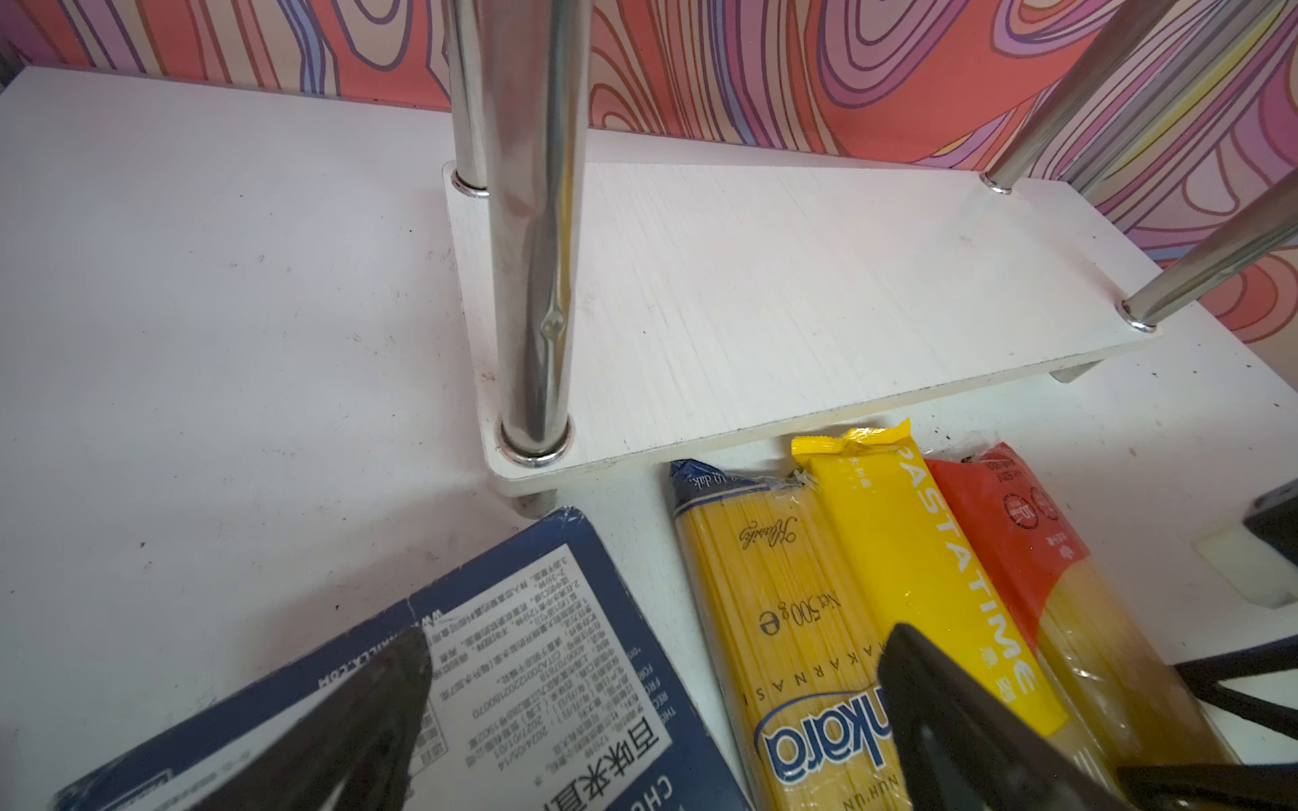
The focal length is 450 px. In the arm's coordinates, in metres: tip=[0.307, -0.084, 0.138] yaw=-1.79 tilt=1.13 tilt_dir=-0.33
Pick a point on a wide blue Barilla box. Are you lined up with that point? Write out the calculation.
Wide blue Barilla box: pixel (535, 668)
Where the gripper would land if lowered vertically: (607, 690)
Offset right in the picture ≈ -0.023 m
Offset up in the picture ≈ 0.005 m
Picture right, in the arm's axes = (cos(yaw), sin(yaw)) = (cos(-1.79), sin(-1.79)) = (-0.217, -0.976)
Picture up, in the arm's axes = (-sin(yaw), cos(yaw)) = (0.976, -0.217)
Move = offset right × picture right + offset up × picture up = -0.023 × (-0.217, -0.976) + 0.005 × (0.976, -0.217) = (0.010, 0.021) m
Goal = tip + move = (0.307, -0.084) + (0.010, 0.021) = (0.317, -0.063) m
Distance to move = √(0.010² + 0.021²) = 0.023 m
Lined up (within 0.02 m)? 0.023 ≥ 0.02, so no
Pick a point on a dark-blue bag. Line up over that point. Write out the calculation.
Dark-blue bag: pixel (636, 663)
Where the gripper would land if lowered vertically: (607, 690)
Offset right in the picture ≈ 0.008 m
Offset up in the picture ≈ 0.008 m
Picture right, in the arm's axes = (cos(yaw), sin(yaw)) = (cos(-1.79), sin(-1.79)) = (-0.217, -0.976)
Picture up, in the arm's axes = (-sin(yaw), cos(yaw)) = (0.976, -0.217)
Move = offset right × picture right + offset up × picture up = 0.008 × (-0.217, -0.976) + 0.008 × (0.976, -0.217) = (0.006, -0.010) m
Goal = tip + move = (0.307, -0.084) + (0.006, -0.010) = (0.313, -0.094) m
Distance to move = √(0.006² + (-0.010)²) = 0.012 m
Lined up already (within 0.02 m)? 0.012 < 0.02, so yes
